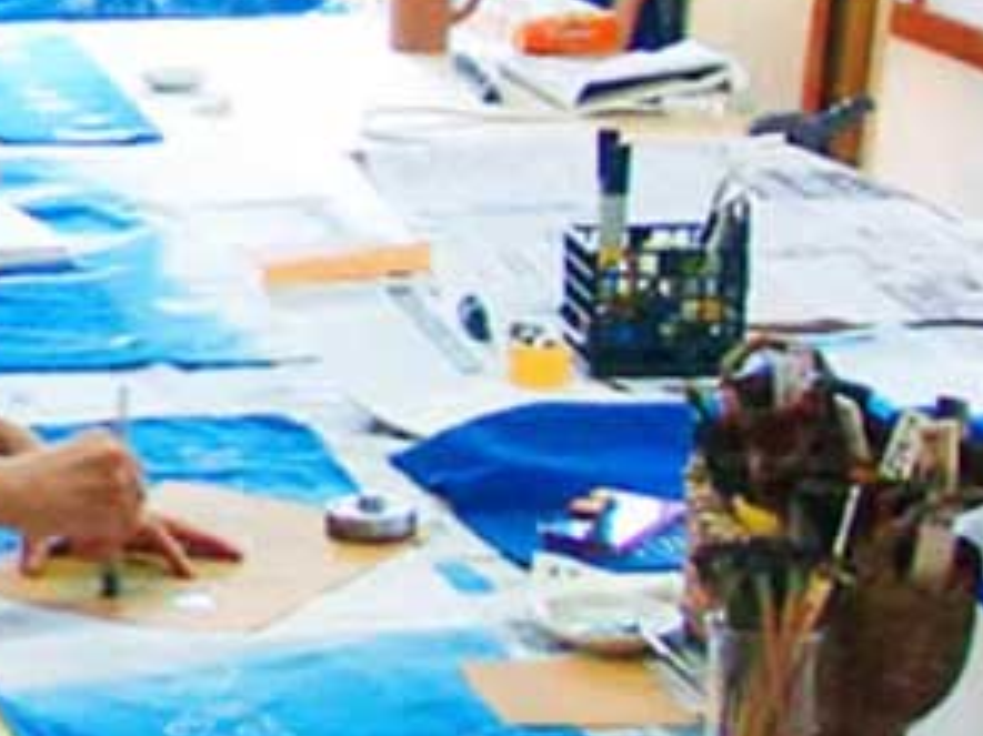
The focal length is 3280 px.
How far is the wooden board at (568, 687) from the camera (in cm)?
177.8
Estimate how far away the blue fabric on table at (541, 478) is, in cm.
218.8
